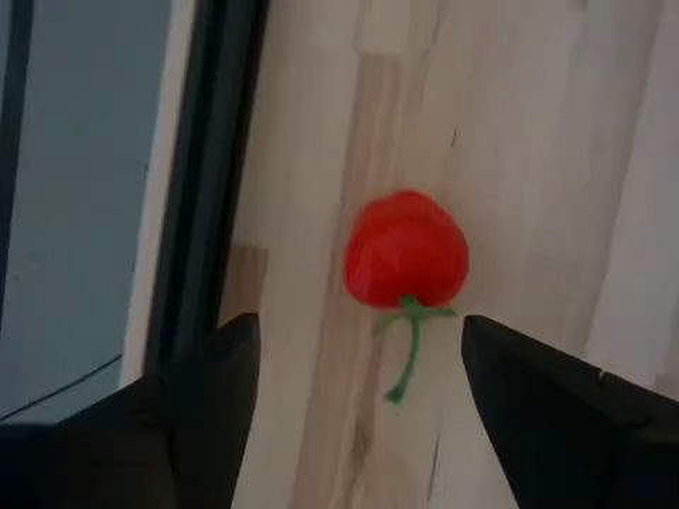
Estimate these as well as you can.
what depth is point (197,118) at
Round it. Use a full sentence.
The estimated depth of point (197,118) from the camera is 16 cm.
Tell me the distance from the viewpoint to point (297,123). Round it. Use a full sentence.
The z-distance from the camera to point (297,123) is 17 cm.
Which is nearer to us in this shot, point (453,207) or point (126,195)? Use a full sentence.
Between point (453,207) and point (126,195), the one that comes first in depth is point (453,207).
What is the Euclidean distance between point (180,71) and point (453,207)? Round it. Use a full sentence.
The direct distance between point (180,71) and point (453,207) works out to 11 cm.
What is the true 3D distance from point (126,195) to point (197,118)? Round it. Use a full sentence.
Between point (126,195) and point (197,118), the distance is 111 cm.
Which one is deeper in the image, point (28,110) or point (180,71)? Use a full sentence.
Ranking point (180,71) and point (28,110) by depth, the farther comes out as point (28,110).
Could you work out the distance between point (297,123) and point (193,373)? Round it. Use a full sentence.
The direct distance between point (297,123) and point (193,373) works out to 12 cm.
